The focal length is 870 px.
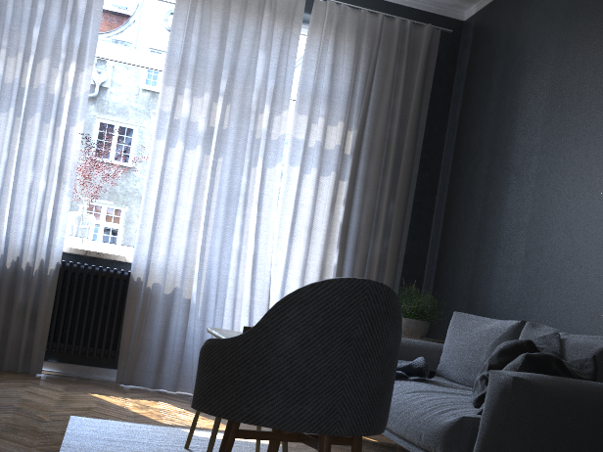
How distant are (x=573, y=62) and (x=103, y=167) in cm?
303

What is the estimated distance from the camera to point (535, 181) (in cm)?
482

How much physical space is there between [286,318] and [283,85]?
3734 mm

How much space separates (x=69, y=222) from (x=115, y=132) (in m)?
0.68

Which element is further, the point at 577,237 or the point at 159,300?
the point at 159,300

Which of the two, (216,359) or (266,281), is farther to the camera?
(266,281)

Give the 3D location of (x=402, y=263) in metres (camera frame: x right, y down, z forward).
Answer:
(0.72, 0.27, 6.12)

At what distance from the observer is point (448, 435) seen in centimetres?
303

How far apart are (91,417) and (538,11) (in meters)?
3.43

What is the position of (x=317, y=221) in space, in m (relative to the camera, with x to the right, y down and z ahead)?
(0.11, -0.03, 5.94)

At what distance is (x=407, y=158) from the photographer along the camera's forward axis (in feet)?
20.0

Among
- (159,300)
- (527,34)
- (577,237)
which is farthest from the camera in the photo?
(159,300)

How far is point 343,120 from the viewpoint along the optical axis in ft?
19.9

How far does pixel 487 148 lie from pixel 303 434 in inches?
135

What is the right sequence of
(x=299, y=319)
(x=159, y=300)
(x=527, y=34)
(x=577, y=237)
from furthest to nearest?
(x=159, y=300), (x=527, y=34), (x=577, y=237), (x=299, y=319)

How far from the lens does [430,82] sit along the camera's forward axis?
6.22 m

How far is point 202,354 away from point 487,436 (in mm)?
994

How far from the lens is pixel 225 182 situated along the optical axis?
19.2ft

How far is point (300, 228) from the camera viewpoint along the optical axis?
233 inches

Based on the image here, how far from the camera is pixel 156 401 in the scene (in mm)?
5138

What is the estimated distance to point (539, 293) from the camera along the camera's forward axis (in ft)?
14.8

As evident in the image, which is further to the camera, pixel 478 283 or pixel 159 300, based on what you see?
pixel 159 300

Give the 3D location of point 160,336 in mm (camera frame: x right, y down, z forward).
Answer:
(-918, 718, 5675)
